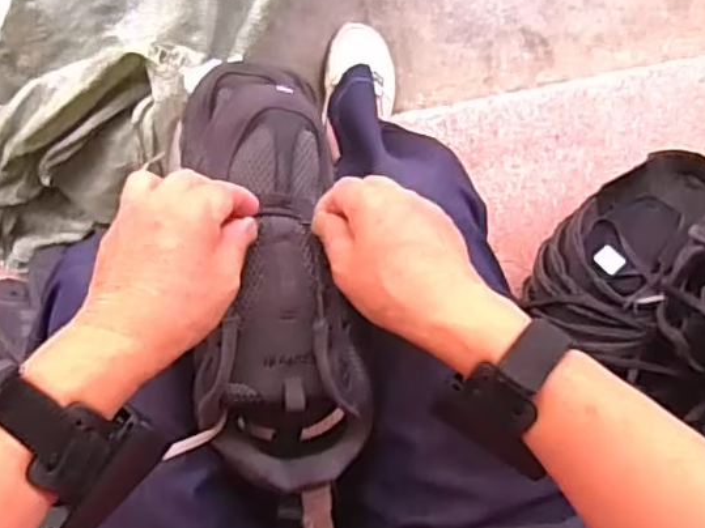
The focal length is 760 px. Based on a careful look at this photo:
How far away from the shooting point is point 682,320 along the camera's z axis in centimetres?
75.4

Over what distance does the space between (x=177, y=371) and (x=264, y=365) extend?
0.056 m

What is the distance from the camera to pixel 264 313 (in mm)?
453

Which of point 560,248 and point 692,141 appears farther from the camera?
point 692,141

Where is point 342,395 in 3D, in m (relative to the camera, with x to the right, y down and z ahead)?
(-0.006, 0.078, 0.452)

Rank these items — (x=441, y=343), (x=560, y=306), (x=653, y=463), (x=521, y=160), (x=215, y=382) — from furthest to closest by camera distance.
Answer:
(x=521, y=160)
(x=560, y=306)
(x=215, y=382)
(x=441, y=343)
(x=653, y=463)

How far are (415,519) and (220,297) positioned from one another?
0.191 metres

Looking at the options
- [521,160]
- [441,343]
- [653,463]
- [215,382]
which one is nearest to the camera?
[653,463]

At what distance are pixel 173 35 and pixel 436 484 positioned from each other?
0.515m

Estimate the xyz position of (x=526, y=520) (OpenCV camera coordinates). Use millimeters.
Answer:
(103, 152, 446)

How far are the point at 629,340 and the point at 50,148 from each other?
61.9 centimetres

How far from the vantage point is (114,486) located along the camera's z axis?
36.2 centimetres

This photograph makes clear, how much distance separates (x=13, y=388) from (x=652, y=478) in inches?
10.30

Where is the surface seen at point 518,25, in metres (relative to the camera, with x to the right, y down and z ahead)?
(0.215, -0.309, 0.981)

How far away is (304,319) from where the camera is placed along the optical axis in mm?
451

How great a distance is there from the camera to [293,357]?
0.451 m

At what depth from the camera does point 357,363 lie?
46.2cm

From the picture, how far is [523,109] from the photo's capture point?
95.0cm

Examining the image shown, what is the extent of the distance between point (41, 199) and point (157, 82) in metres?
0.229

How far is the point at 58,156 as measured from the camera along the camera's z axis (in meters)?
0.793

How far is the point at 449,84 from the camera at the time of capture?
96.7cm

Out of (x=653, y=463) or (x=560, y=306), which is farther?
(x=560, y=306)

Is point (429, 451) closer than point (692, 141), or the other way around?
point (429, 451)
